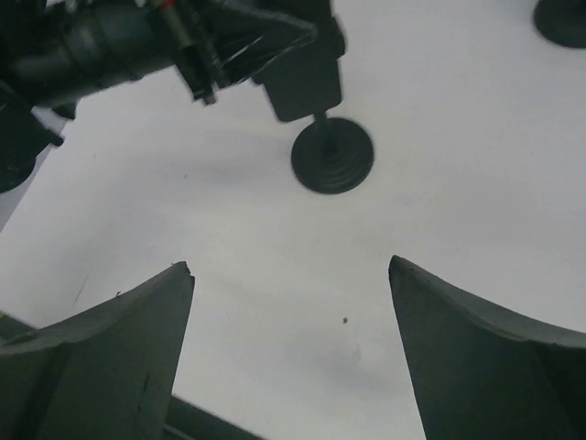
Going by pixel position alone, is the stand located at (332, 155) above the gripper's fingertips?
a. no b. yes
b
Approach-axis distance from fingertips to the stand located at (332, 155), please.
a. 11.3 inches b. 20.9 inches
a
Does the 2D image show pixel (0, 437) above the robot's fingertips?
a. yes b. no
b
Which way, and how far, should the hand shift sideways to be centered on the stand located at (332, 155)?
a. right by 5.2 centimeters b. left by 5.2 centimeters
a
